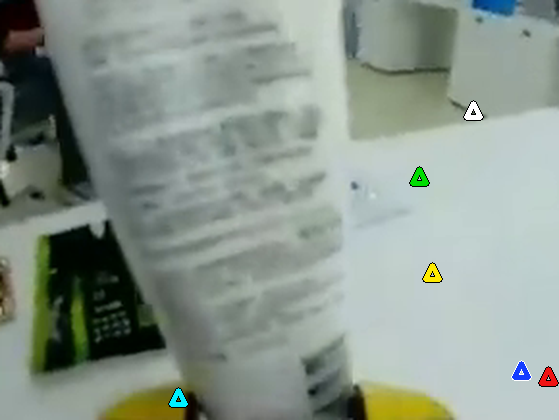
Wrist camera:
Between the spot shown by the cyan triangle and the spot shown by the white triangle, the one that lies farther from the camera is the spot shown by the white triangle.
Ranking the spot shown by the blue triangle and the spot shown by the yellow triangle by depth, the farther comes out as the spot shown by the yellow triangle.
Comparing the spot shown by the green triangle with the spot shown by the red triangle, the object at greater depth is the spot shown by the green triangle.
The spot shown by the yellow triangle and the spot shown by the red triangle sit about 3.6 inches from each other.
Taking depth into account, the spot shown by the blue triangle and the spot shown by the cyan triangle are 6.1 inches apart.
